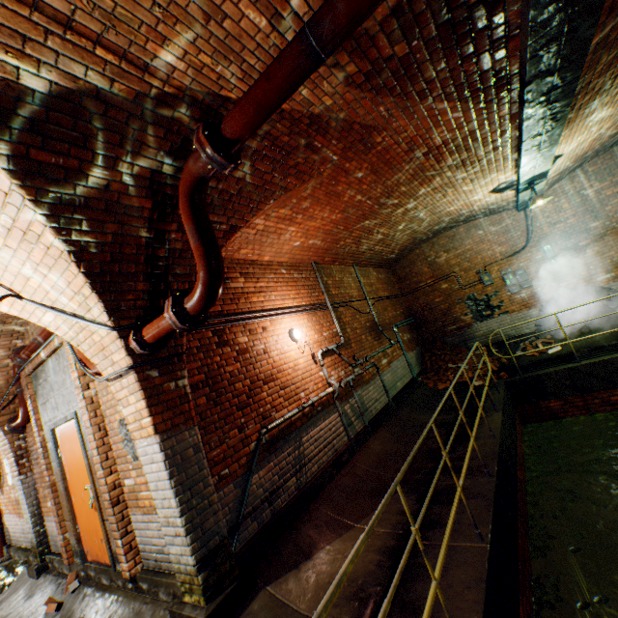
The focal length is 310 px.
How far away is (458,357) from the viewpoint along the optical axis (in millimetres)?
10305

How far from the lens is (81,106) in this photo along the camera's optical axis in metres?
2.17

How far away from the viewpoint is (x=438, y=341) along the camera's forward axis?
11.1m

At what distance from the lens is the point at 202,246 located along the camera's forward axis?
252 cm

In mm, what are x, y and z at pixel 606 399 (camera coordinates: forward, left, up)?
(7184, -6925, -2099)

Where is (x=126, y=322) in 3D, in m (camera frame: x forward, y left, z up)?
(3.10, 1.84, -0.13)

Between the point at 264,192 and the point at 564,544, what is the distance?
9265 millimetres

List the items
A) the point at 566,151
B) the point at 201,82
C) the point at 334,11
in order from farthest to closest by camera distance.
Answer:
the point at 566,151 > the point at 201,82 > the point at 334,11

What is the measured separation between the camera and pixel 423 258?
11.3 m

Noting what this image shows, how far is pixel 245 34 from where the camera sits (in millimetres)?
2213

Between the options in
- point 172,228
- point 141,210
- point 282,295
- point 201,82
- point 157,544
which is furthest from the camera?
point 282,295

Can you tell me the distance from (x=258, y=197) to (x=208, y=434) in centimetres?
300

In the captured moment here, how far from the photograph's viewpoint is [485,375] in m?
9.09

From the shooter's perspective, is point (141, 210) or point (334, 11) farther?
point (141, 210)

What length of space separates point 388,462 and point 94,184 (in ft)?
18.7

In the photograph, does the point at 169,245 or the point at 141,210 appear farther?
the point at 169,245

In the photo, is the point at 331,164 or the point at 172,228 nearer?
the point at 172,228

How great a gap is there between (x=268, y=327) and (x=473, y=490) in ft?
12.4

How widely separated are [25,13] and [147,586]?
538 centimetres

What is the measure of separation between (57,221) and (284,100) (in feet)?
6.61

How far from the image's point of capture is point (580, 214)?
29.0 ft

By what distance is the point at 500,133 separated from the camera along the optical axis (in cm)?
452

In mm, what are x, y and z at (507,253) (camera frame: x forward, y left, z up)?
(9875, -6342, 1774)
